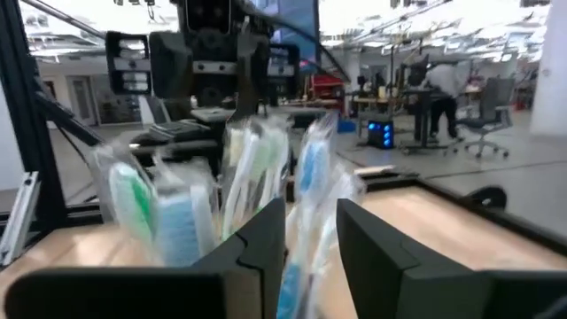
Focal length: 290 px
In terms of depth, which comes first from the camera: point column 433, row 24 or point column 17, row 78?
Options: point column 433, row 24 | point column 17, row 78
point column 17, row 78

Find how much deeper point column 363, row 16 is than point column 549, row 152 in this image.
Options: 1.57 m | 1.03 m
1.03 m

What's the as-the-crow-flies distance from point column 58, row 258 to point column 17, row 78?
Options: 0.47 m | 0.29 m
0.29 m

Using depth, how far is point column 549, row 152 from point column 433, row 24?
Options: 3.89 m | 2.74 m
2.74 m

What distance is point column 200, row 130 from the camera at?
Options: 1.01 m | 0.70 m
1.01 m

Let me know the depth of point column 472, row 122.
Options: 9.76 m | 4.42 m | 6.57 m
4.42 m

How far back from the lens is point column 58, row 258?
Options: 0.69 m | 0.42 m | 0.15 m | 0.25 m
0.42 m

